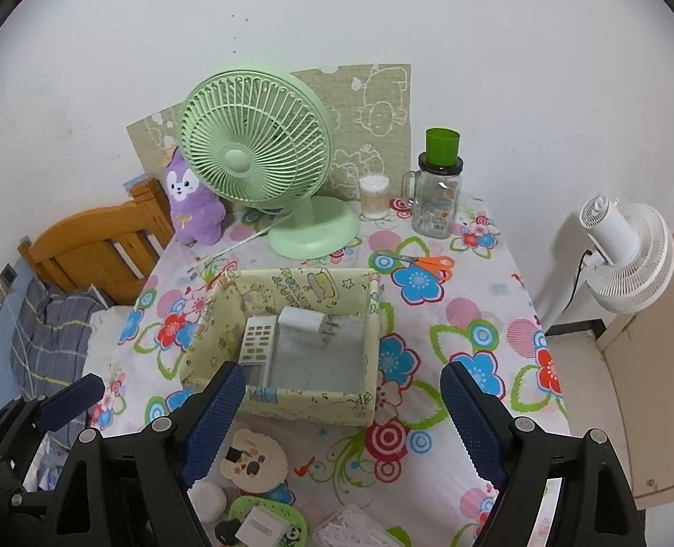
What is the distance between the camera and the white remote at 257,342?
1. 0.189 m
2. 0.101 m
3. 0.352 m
3
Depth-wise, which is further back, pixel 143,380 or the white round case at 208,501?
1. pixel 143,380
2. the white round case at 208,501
1
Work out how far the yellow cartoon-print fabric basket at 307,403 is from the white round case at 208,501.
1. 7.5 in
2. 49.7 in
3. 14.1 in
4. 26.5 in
1
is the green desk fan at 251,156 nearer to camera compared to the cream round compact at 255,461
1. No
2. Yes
1
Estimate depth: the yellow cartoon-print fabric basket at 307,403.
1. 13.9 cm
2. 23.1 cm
2
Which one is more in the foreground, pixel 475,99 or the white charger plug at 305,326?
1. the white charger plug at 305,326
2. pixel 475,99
1
